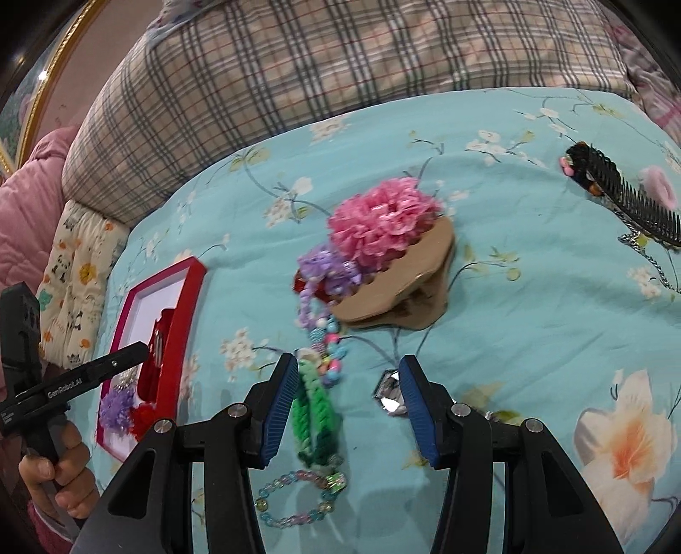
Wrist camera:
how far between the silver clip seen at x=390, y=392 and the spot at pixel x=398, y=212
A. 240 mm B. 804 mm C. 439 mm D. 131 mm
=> D
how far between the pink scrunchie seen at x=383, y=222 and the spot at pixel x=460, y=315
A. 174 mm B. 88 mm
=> B
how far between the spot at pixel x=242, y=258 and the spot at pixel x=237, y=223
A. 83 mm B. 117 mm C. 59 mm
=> C
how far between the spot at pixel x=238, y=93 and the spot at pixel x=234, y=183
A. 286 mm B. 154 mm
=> B
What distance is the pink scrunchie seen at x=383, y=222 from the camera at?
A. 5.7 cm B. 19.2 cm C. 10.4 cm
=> B
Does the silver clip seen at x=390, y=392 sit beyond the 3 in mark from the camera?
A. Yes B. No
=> A
